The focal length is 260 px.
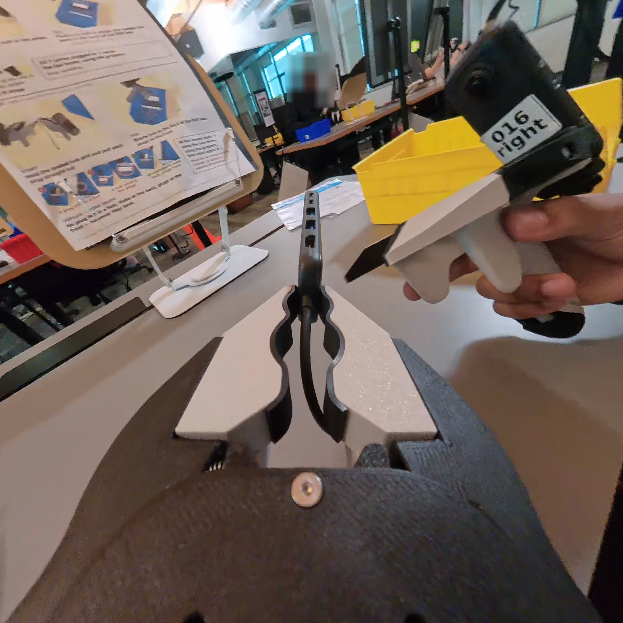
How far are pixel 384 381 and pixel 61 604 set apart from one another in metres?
0.074

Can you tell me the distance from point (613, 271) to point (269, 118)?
3253 millimetres

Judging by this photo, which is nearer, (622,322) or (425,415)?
(425,415)

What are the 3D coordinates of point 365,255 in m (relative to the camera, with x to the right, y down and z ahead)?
(0.036, -0.037, 0.171)

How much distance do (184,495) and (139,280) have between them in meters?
3.673

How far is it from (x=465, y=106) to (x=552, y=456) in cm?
23.7

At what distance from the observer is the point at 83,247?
12.83 inches

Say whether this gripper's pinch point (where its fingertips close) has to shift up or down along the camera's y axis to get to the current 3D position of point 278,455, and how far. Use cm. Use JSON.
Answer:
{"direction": "down", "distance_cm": 12.5}

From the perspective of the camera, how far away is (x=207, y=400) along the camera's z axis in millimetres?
72

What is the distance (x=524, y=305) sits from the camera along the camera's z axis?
0.178 m

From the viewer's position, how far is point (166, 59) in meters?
0.394

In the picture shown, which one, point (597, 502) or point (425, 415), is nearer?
point (425, 415)

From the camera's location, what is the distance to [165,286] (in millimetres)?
549

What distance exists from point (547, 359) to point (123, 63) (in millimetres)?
610

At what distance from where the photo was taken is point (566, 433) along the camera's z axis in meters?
0.156

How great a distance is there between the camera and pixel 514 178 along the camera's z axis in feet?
0.404

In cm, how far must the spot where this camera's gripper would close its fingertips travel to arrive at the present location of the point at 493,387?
15.4

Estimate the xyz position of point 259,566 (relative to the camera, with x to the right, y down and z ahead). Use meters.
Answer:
(-0.008, 0.040, 0.041)

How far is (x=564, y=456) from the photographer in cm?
14.9

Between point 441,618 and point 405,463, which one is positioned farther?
point 405,463

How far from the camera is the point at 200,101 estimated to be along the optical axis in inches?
16.00

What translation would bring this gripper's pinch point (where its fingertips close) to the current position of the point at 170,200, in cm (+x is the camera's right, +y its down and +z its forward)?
(-19.9, -14.3, 21.6)

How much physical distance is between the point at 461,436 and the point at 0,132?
0.524 metres

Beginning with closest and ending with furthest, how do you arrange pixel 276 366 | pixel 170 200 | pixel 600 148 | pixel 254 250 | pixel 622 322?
pixel 276 366
pixel 600 148
pixel 622 322
pixel 170 200
pixel 254 250

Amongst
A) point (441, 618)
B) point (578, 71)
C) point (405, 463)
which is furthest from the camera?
point (578, 71)

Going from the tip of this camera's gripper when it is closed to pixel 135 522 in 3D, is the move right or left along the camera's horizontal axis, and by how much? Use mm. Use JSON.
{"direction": "left", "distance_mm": 31}

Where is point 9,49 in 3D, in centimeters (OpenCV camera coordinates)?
(-37.0, -32.1, 32.0)
